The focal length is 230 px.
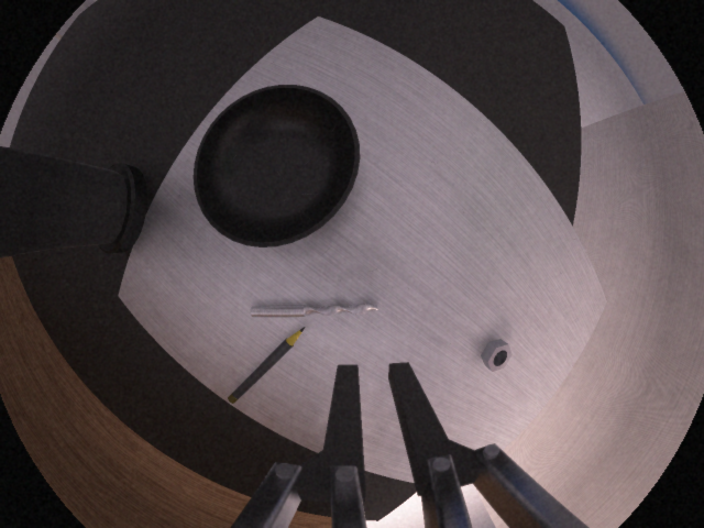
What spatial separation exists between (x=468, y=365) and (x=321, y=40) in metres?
0.333

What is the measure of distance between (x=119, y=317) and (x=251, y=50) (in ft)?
1.027

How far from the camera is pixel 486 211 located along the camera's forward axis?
0.168 m

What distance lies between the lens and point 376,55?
0.489 ft

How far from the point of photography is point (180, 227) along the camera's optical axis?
0.158m

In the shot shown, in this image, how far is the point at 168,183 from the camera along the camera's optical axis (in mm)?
153

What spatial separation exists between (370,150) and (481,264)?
12.7 centimetres

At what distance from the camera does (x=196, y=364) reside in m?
0.172

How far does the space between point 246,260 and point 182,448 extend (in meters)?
0.297

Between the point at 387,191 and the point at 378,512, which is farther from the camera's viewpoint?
the point at 378,512

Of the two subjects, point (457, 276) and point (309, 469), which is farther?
point (457, 276)

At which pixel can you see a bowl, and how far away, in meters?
(276, 165), 0.154 meters

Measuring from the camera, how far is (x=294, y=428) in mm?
183

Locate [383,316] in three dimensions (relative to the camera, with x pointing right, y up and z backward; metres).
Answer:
(0.024, -0.040, -0.173)

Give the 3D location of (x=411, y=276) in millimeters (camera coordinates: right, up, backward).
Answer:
(45, -9, -171)

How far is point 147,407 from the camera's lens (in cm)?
17.7

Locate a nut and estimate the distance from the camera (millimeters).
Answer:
(499,358), 178 millimeters

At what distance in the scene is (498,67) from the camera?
15.3cm

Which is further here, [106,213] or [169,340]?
[169,340]

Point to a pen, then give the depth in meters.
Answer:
[265, 365], 0.165 meters
